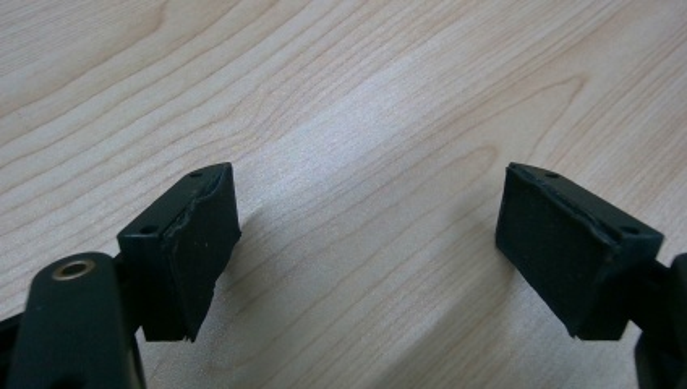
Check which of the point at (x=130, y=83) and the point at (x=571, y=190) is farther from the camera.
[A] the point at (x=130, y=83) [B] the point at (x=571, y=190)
[A] the point at (x=130, y=83)
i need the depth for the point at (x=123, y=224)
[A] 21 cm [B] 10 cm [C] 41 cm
[B] 10 cm
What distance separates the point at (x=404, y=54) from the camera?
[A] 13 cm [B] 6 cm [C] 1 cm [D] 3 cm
[A] 13 cm
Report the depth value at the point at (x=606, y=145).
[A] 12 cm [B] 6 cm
[A] 12 cm
